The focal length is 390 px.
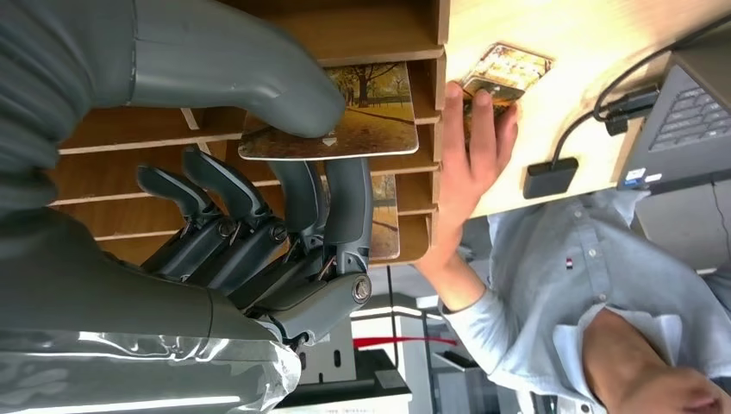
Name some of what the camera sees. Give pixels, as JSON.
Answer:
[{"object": "rack", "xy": [345, 25]}, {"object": "card", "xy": [362, 120]}]

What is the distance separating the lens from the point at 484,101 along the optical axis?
304mm

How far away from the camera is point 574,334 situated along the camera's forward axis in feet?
1.925
